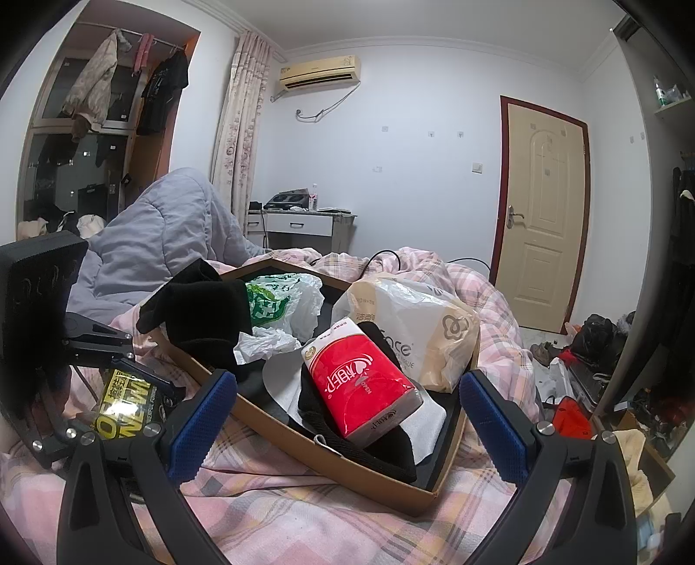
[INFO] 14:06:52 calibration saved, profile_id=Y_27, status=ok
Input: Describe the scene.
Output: A messy bedroom is seen from behind a gripper with two blue-padded jaws. An open box on a plaid bed cover holds a red and white pack, plastic bags and black fabric items. Behind it are a desk, a wall-mounted air conditioner, a closed door and clothes hanging by a window.
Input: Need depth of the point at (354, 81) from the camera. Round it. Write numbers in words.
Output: one hundred ninety-one centimetres
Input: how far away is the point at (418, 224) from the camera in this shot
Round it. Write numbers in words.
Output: two hundred thirteen centimetres
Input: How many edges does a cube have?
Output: 12 edges
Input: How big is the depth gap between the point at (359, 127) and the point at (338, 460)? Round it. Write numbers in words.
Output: one hundred ninety-two centimetres
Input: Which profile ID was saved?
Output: Y_27
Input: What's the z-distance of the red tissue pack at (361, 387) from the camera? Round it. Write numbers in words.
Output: sixteen centimetres
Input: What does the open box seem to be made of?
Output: Cardboard
